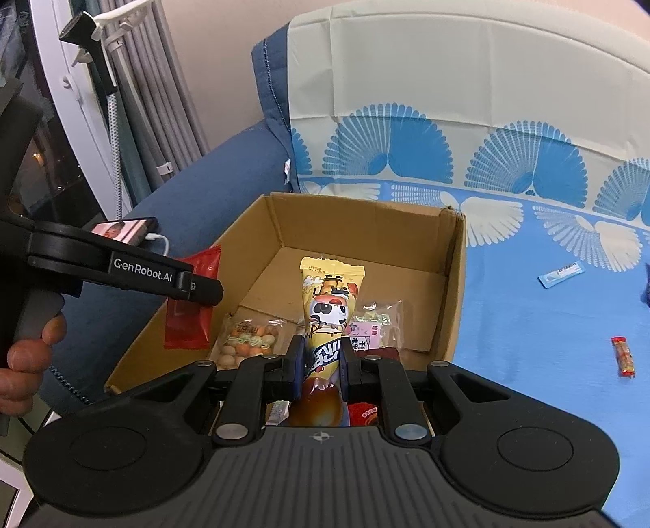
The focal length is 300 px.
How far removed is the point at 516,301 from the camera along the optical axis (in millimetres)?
365

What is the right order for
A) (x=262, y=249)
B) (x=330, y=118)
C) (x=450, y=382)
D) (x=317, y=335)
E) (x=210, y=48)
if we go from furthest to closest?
(x=210, y=48)
(x=330, y=118)
(x=262, y=249)
(x=317, y=335)
(x=450, y=382)

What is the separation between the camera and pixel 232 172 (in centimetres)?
50.8

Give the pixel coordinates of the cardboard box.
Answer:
(451, 292)

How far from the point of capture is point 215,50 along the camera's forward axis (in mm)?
711

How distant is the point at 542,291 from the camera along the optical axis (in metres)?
0.363

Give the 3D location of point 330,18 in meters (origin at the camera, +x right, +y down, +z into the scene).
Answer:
(0.014, -0.505, 0.447)

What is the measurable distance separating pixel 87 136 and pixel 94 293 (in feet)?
2.821

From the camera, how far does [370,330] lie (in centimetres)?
33.2

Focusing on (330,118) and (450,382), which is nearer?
(450,382)

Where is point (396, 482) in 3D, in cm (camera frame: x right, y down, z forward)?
(1.3, 3.6, 4.2)

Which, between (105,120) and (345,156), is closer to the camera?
(345,156)

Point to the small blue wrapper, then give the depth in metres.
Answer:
[562,273], 0.370 metres

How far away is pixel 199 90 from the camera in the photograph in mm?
834

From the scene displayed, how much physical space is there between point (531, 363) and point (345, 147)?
1.684 ft

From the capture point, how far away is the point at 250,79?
75.7 centimetres

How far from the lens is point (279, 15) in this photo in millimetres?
583

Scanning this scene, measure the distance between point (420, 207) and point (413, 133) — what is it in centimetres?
25.8

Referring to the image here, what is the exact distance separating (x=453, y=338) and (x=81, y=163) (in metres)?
1.182
